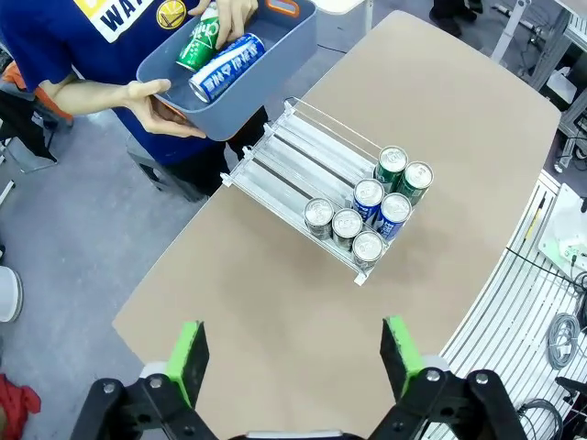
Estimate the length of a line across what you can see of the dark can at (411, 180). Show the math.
Physical size ≈ 4.9 cm
Edges: (403, 174), (426, 190)
Apparent size = √((426 - 403)² + (190 - 174)²) = 28 px
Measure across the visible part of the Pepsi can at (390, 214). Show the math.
Physical size ≈ 4.8 cm
Edges: (380, 207), (403, 224)
Apparent size = √((403 - 380)² + (224 - 207)²) = 29 px
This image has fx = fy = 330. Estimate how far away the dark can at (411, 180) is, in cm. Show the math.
Depth = focal length × physical size / apparent size = 330 × 4.9 / 28 = 57.8 cm
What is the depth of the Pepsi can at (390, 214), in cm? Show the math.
Depth = focal length × physical size / apparent size = 330 × 4.8 / 29 = 54.6 cm
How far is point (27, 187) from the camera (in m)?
1.917
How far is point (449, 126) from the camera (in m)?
0.713
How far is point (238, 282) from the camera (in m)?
0.673
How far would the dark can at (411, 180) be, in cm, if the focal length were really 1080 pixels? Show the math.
Depth = focal length × physical size / apparent size = 1080 × 4.9 / 28 = 189.0 cm
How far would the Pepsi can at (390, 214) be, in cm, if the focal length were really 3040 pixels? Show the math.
Depth = focal length × physical size / apparent size = 3040 × 4.8 / 29 = 503.2 cm
